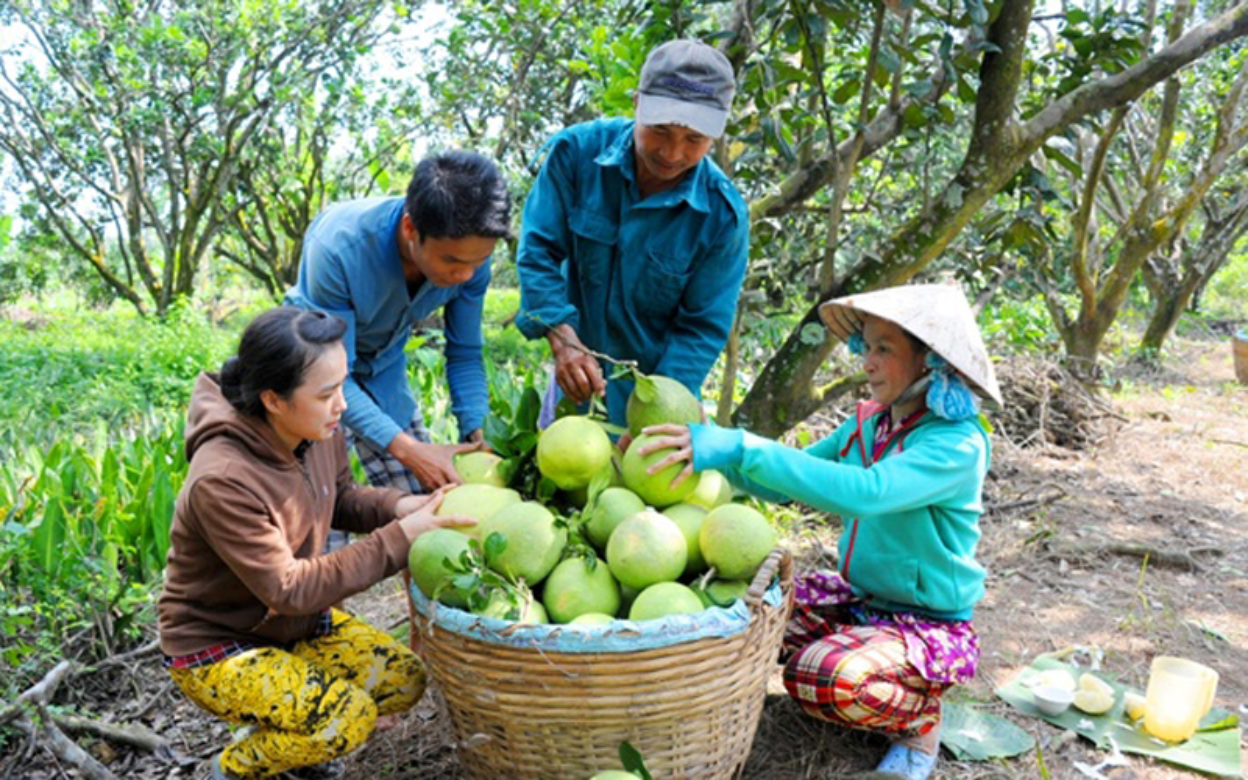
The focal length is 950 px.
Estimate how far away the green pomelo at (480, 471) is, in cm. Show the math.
Edges: (454, 466), (503, 471)
True size: about 12.1 cm
Size in pixels = sqrt((503 - 454)^2 + (471 - 466)^2) = 49 px
Depth = focal length * true size / size in pixels = 950 * 12.1 / 49 = 234.6 cm
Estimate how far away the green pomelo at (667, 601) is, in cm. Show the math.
Edges: (628, 616), (704, 604)
True size: about 15.2 cm
Size in pixels = sqrt((704 - 628)^2 + (616 - 604)^2) = 77 px
Depth = focal length * true size / size in pixels = 950 * 15.2 / 77 = 187.5 cm
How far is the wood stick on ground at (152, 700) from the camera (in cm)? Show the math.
Edges: (134, 718), (173, 682)
True size: about 15.0 cm
Size in pixels = sqrt((173 - 134)^2 + (718 - 682)^2) = 53 px
Depth = focal length * true size / size in pixels = 950 * 15.0 / 53 = 268.9 cm
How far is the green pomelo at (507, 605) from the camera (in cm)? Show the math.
Edges: (477, 610), (548, 623)
True size: about 14.3 cm
Size in pixels = sqrt((548 - 477)^2 + (623 - 610)^2) = 72 px
Depth = focal length * true size / size in pixels = 950 * 14.3 / 72 = 188.7 cm
